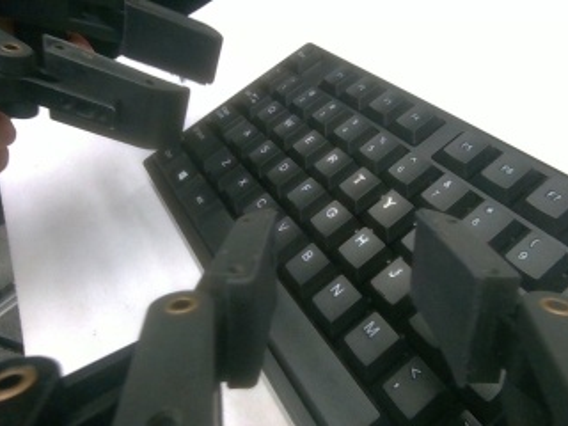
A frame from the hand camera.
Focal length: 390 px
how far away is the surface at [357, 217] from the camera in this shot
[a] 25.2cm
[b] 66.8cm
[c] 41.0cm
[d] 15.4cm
d
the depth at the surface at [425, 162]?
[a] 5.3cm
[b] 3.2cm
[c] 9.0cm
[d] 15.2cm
d
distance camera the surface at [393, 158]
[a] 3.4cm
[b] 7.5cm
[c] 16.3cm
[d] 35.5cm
c
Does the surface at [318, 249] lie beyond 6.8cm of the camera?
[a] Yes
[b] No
a
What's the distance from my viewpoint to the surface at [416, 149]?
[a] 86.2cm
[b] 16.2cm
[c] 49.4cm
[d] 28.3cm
b
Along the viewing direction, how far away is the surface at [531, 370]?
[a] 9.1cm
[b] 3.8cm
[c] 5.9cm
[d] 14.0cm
c
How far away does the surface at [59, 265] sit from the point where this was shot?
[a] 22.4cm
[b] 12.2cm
a
